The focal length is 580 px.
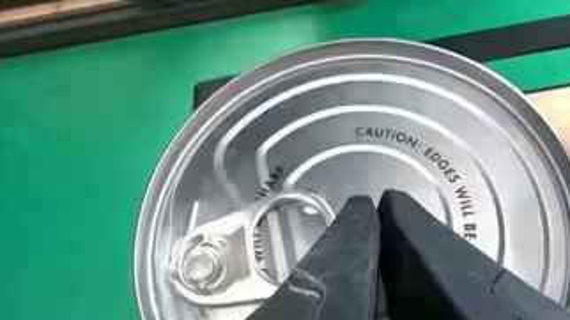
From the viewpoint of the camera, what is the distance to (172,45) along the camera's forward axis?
0.33 meters

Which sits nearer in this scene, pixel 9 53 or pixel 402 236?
pixel 402 236

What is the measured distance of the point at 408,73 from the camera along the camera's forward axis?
0.13m

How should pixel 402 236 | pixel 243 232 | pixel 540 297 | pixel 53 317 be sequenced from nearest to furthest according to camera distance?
pixel 540 297 < pixel 402 236 < pixel 243 232 < pixel 53 317

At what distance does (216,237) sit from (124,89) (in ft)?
0.74

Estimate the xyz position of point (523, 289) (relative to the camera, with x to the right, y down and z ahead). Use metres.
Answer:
(0.029, 0.016, 0.069)

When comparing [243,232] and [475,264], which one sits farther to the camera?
[243,232]

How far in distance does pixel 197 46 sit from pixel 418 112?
0.737 ft

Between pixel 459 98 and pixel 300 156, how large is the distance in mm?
38

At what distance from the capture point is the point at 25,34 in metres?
0.35

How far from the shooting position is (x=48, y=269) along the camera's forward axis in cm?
29.6

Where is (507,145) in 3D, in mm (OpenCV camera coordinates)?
(48, -3, 121)

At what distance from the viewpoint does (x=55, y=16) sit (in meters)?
0.35

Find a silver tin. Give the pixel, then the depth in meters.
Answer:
(367, 114), 0.128 meters

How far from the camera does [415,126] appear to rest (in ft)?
0.41

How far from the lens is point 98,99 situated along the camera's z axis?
1.082 feet

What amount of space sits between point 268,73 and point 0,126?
0.831 ft

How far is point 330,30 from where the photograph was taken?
1.034 ft
